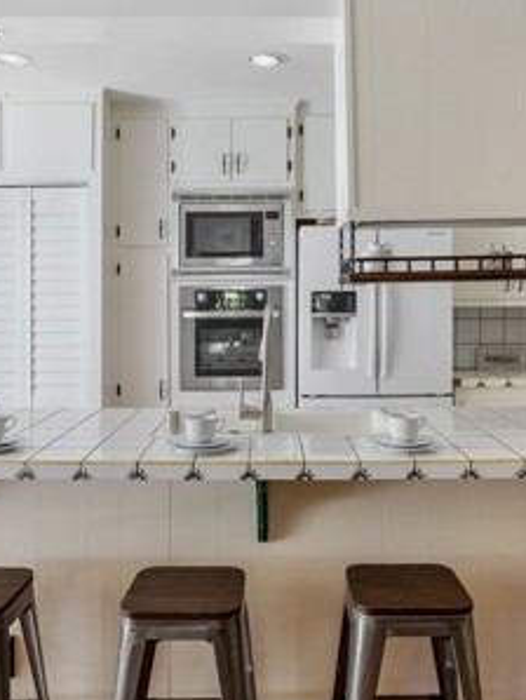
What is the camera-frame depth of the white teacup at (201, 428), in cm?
213.3
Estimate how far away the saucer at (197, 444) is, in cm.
212.7
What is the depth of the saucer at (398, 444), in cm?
212.5
